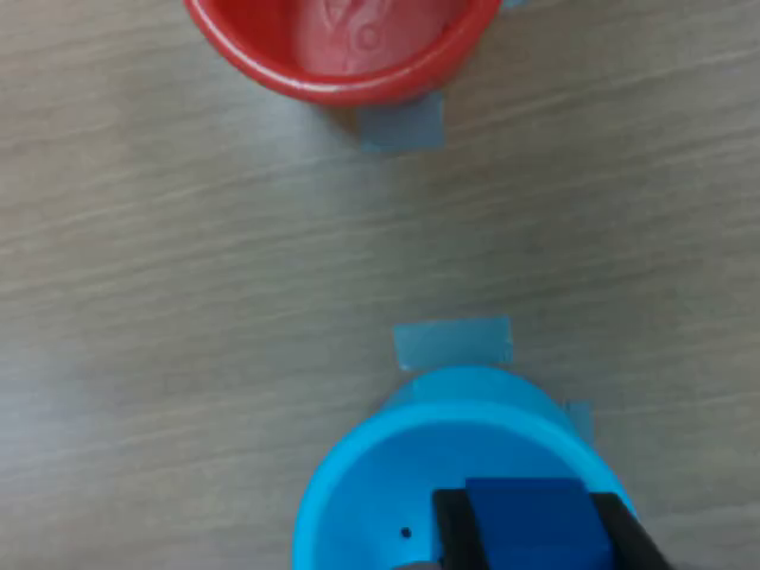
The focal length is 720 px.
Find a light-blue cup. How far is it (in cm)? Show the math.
Pixel: (505, 418)
Edge pixels: (303, 498), (575, 430)
Apparent size = sqrt((575 - 303)^2 + (498 - 430)^2) = 280 px
Actual size: about 8.0 cm
Distance = focal length * actual size / apparent size = 720 * 8.0 / 280 = 20.6 cm
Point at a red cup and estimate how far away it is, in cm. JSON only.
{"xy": [328, 52], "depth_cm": 26.2}
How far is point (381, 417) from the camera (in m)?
0.207
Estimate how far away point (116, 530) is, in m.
0.307
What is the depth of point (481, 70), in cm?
26.0
